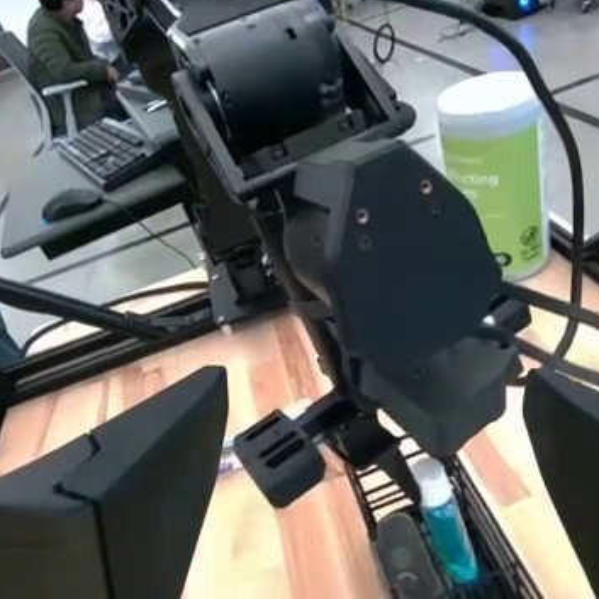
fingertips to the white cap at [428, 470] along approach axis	0.18 meters
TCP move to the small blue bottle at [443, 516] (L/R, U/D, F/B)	Right 0.06 meters / down 0.19 meters / forward 0.17 meters
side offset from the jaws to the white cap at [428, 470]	Right 0.05 meters
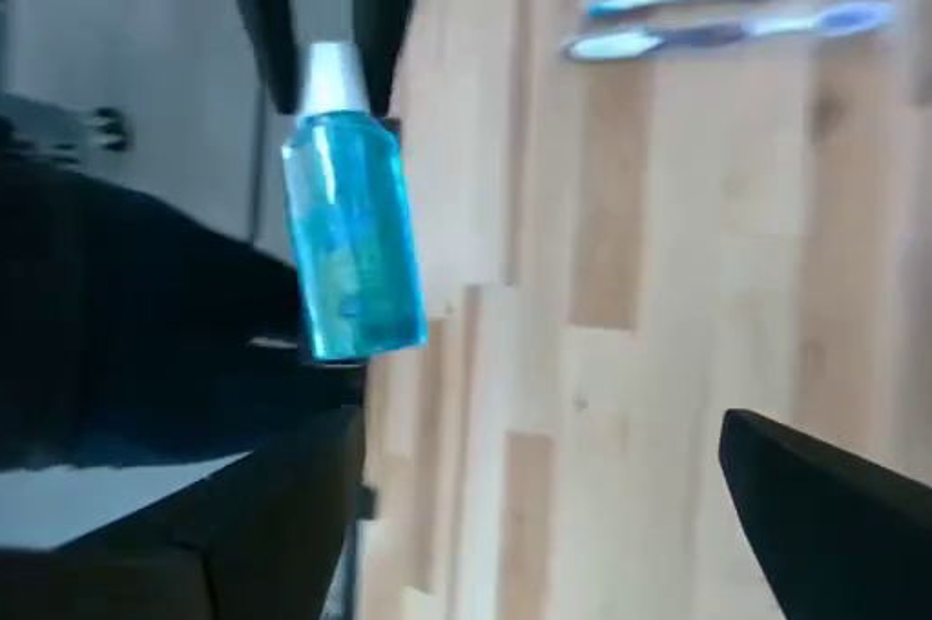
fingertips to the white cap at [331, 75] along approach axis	0.08 meters
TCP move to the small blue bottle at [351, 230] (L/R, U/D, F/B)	Left 0.05 meters / up 0.02 meters / forward 0.07 meters
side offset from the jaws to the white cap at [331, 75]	Left 0.05 meters
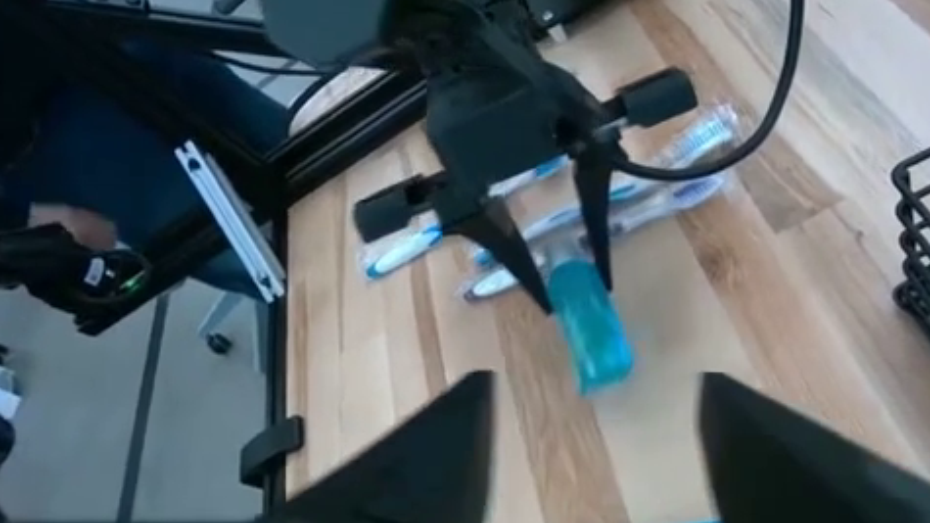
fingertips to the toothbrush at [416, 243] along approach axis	0.37 meters
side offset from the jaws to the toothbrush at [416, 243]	Left 0.10 meters
